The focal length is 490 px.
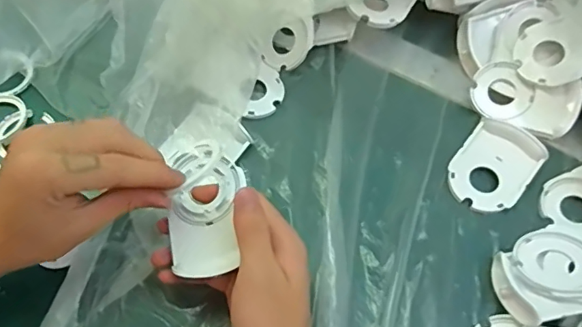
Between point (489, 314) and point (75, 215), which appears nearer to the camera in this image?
point (75, 215)

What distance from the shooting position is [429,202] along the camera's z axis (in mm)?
395

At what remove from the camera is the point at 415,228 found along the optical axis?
383mm

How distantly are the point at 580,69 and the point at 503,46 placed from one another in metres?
0.06

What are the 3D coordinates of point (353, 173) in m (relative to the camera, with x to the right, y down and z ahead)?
(0.051, 0.009, 0.410)

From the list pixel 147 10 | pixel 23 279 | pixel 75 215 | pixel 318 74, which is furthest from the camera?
pixel 318 74

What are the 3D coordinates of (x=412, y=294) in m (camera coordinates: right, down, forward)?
(0.087, 0.096, 0.359)

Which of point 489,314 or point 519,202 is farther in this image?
point 519,202

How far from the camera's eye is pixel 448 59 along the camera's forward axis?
473 mm

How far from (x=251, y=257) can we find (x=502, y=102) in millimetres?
280

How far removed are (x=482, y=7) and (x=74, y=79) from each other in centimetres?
37.1

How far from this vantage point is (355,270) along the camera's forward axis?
369mm

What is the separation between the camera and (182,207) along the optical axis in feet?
1.08

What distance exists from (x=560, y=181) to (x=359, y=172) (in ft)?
0.53

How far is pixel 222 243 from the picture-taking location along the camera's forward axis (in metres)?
0.31

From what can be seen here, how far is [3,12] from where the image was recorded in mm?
433

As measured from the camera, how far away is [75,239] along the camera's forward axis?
0.29 meters

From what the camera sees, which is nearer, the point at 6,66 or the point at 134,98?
the point at 134,98

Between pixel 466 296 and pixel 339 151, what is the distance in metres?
0.15

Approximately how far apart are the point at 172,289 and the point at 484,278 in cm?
23.0

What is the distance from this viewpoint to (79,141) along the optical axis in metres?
0.27

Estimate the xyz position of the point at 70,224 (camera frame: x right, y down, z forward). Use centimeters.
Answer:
(-12.8, 3.6, 27.5)

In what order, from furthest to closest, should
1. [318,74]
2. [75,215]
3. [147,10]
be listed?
[318,74] → [147,10] → [75,215]
